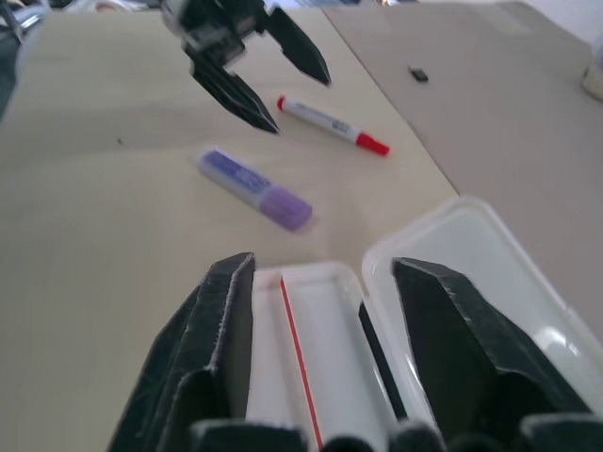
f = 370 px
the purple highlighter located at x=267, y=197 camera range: 29 centimeters.
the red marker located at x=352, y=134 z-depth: 36 centimeters.
